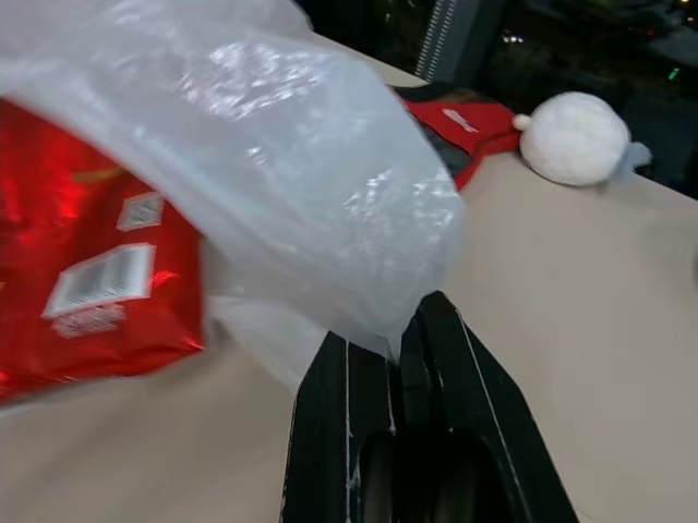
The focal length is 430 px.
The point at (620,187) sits 403 mm from the camera.
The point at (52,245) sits 174 mm from the camera.
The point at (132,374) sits 148 mm from the camera.
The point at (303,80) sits 99 mm from the camera.
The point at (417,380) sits 65 mm from the camera.
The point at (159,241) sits 161 mm from the camera.
